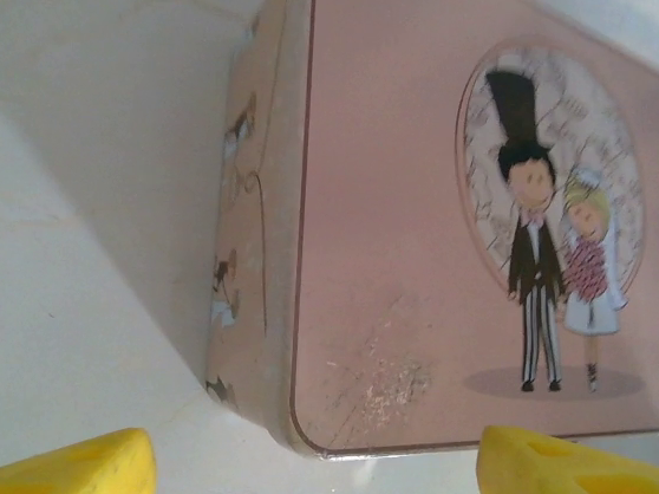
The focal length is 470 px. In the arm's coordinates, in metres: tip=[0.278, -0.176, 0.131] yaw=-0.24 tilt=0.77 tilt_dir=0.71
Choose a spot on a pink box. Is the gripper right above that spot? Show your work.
Pink box: pixel (450, 260)
Spot straight below the gripper: (180, 400)
Offset right in the image ≈ 0.068 m
Offset up in the image ≈ 0.050 m
Image right, in the arm's axes = (cos(yaw), sin(yaw)) = (cos(-0.24), sin(-0.24)) = (0.971, -0.238)
Image up, in the arm's axes = (-sin(yaw), cos(yaw)) = (0.238, 0.971)
Move = offset right * image right + offset up * image up = 0.068 * (0.971, -0.238) + 0.050 * (0.238, 0.971) = (0.078, 0.032) m
Target = tip + move = (0.278, -0.176) + (0.078, 0.032) = (0.356, -0.144) m
Length of the move = sqrt(0.078^2 + 0.032^2) = 0.084 m
Lined up (within 0.02 m)? 0.084 >= 0.02, so no
